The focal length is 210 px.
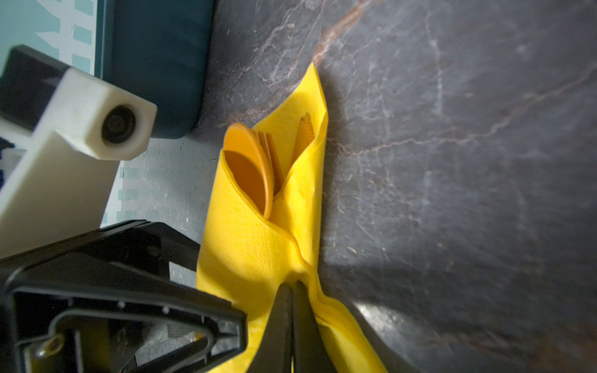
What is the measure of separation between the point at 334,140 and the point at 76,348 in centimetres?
12.5

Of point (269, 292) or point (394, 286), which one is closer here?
point (394, 286)

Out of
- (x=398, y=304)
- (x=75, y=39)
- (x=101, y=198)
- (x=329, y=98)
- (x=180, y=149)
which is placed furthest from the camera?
(x=75, y=39)

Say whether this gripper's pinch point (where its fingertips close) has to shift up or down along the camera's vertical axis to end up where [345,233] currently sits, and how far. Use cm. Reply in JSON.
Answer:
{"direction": "up", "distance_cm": 3.0}

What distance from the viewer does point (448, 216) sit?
0.198 feet

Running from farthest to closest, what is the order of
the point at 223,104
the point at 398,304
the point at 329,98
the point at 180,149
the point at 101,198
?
the point at 180,149
the point at 223,104
the point at 101,198
the point at 329,98
the point at 398,304

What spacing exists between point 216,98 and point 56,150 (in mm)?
100

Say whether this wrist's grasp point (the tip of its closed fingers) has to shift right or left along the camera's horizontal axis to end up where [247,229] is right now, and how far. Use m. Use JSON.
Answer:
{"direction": "left", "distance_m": 0.019}

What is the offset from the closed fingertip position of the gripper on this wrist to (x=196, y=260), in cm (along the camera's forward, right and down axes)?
(2.5, -5.4, -0.7)

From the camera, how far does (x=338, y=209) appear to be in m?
0.09

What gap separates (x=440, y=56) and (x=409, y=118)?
1.8cm

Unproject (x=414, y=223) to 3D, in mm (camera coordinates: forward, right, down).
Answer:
(66, 39, 14)

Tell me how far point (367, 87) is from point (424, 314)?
0.242 ft

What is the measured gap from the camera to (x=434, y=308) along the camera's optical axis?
6.2 centimetres

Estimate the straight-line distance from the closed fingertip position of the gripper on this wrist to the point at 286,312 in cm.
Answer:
2.1

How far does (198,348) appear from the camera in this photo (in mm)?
85

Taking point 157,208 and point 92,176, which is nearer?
point 92,176

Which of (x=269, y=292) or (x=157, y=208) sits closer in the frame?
(x=269, y=292)

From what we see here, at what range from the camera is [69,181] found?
95 mm

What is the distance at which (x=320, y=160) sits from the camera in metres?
0.09

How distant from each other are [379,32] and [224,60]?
12.2 centimetres

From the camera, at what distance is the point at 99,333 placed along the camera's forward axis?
8.6 centimetres

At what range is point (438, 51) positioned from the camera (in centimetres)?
6.3

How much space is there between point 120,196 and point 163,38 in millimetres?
619

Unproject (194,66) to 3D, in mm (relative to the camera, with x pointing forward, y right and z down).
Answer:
(166, -78, -83)

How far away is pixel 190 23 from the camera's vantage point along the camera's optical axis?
0.15 m

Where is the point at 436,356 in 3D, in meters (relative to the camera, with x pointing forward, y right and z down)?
(0.061, 0.042, 0.049)
